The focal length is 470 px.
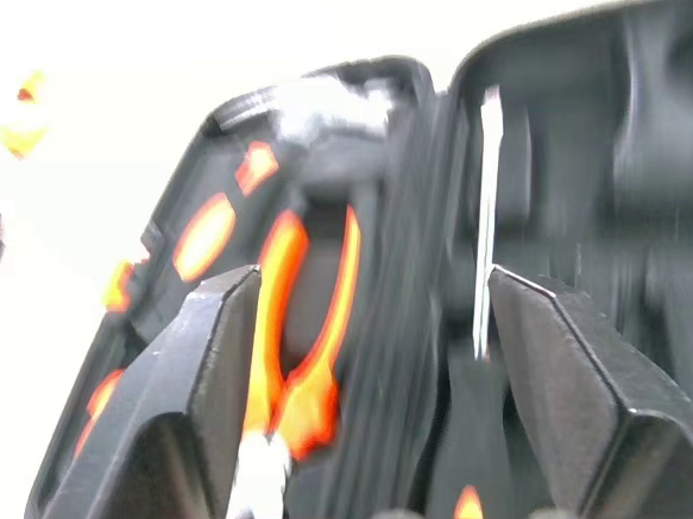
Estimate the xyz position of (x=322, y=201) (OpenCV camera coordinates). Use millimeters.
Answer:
(-10, -25, 200)

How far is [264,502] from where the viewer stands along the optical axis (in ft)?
0.473

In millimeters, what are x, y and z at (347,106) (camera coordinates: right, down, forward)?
(1, -74, 227)

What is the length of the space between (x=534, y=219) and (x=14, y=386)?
0.295 metres

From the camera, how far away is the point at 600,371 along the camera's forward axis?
6.8 centimetres

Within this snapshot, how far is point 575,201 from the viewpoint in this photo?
0.512ft

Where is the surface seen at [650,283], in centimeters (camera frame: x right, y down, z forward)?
(8.6, 0.7, 13.3)

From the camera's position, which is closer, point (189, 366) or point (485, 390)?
point (189, 366)

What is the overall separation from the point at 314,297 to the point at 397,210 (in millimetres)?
45

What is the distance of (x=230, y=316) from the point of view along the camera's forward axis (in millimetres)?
93

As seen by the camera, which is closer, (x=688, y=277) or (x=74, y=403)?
(x=688, y=277)

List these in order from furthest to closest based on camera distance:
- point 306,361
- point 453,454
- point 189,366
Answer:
point 306,361 → point 453,454 → point 189,366

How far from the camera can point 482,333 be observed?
0.145 meters

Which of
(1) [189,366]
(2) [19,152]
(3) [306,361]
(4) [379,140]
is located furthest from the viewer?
(2) [19,152]

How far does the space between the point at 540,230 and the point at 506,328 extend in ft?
0.136

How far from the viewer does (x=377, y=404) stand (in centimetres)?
14.1

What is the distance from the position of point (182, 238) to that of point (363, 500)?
146 mm

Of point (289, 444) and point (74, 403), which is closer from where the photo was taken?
point (289, 444)

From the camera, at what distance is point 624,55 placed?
17.7 centimetres

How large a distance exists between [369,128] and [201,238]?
0.300ft

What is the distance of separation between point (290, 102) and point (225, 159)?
0.045 metres

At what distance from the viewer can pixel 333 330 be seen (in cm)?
16.3

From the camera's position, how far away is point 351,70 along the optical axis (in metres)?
0.232
